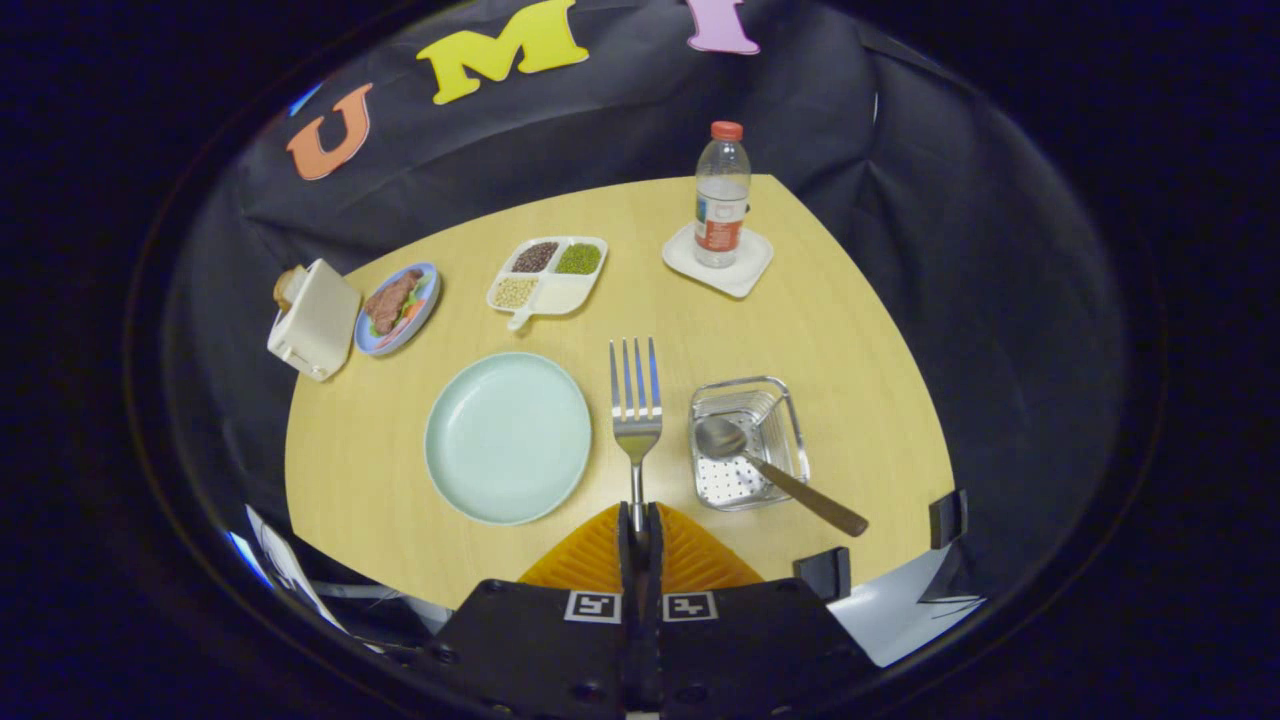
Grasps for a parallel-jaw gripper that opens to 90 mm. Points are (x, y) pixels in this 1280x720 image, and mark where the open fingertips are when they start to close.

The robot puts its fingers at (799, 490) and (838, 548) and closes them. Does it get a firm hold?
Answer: No

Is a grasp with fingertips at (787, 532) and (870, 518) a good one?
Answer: Yes

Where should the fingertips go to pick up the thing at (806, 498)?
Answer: [[788, 499], [873, 512]]

